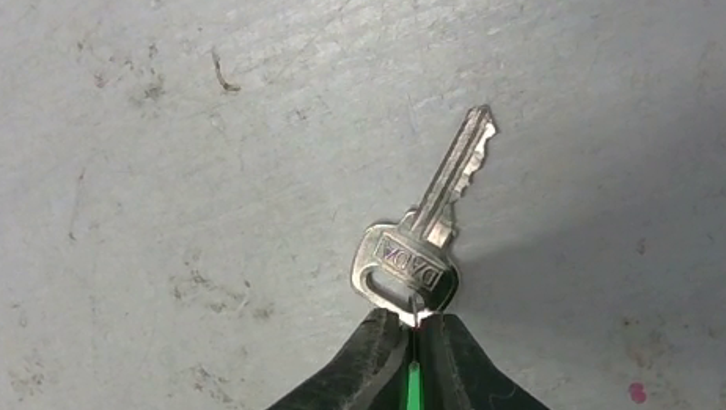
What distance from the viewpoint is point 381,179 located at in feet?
0.51

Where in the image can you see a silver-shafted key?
(425, 230)

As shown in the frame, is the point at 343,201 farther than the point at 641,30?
Yes

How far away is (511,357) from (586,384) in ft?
0.06

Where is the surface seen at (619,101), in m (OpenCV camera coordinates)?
(0.052, -0.021, 0.134)

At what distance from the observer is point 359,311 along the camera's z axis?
6.60 inches

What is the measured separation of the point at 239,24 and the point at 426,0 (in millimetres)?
43

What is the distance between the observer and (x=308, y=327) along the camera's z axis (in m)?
0.17

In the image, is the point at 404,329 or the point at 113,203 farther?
the point at 113,203

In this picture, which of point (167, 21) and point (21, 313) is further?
point (21, 313)

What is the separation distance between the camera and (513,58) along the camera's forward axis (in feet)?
0.45

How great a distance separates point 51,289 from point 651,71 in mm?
166

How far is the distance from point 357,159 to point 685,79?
7.1 cm

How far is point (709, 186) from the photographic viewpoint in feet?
0.43

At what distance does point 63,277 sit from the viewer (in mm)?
195

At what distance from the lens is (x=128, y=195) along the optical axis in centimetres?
17.9

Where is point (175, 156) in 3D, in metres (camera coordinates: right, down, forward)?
(-0.045, -0.012, 0.171)

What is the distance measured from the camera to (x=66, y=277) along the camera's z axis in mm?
194
